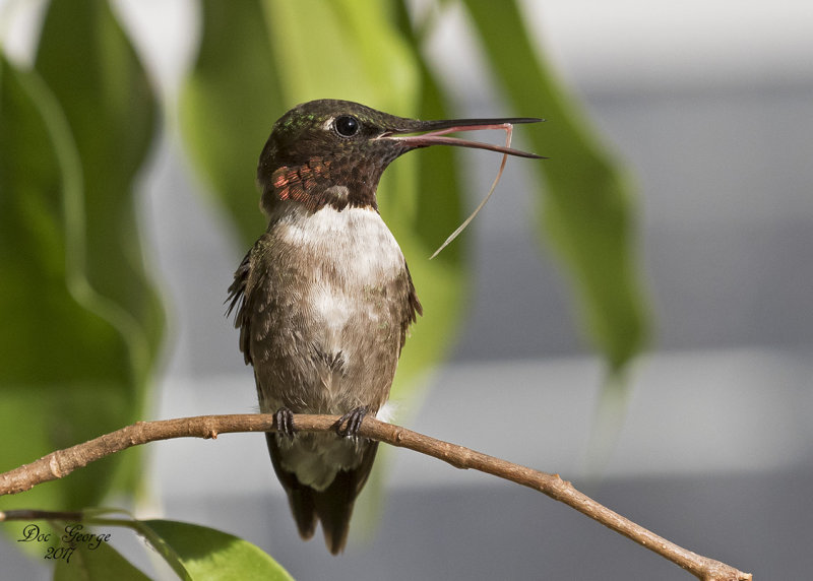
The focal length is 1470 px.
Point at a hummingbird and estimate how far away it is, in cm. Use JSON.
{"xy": [330, 295], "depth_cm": 19.3}
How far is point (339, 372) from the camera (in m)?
0.206
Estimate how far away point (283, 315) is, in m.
0.200
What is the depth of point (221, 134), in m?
0.246
